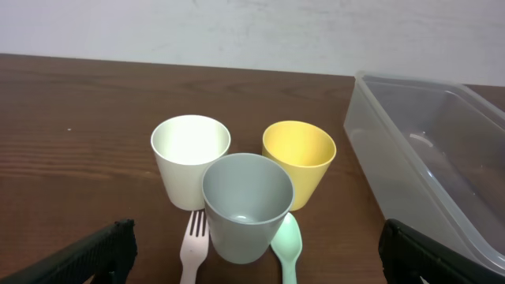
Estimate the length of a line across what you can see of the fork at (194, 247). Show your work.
Actual span ≈ 2.6 cm
Edges: (181, 245), (207, 249)
Span in pixels = √((207 - 181)² + (249 - 245)²) = 26 px
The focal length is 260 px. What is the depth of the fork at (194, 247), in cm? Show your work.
Distance = focal length · actual span / span in pixels = 260 · 2.6 / 26 = 26.0 cm
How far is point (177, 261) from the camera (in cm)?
23.7
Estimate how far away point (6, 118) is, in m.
0.366
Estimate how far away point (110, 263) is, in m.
0.084
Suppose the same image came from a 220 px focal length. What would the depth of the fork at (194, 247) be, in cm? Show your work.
Distance = focal length · actual span / span in pixels = 220 · 2.6 / 26 = 22.0 cm
